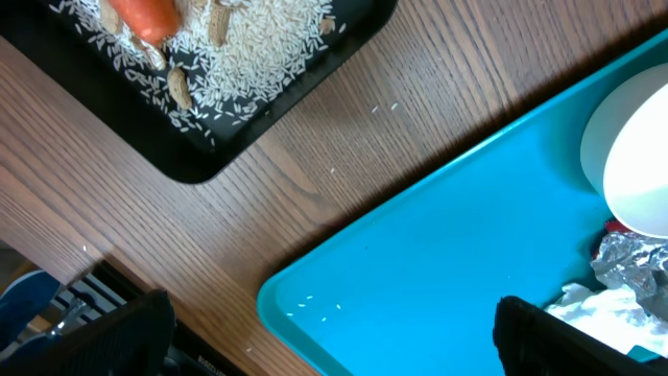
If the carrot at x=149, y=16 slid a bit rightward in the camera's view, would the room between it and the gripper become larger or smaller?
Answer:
smaller
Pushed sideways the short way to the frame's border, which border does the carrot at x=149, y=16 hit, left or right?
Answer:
left
